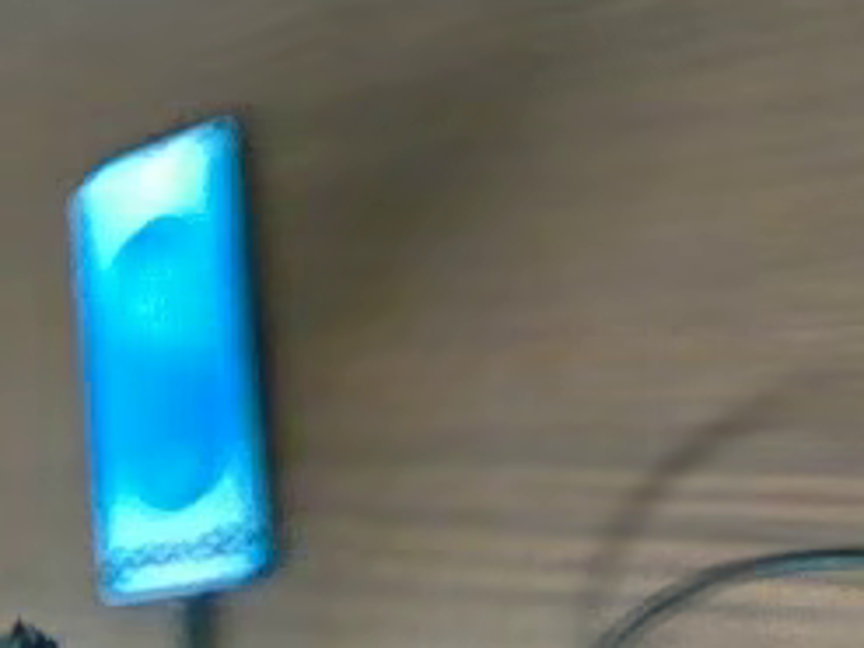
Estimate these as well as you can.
1. How big is the phone along its longest side?
roughly 6.2 inches
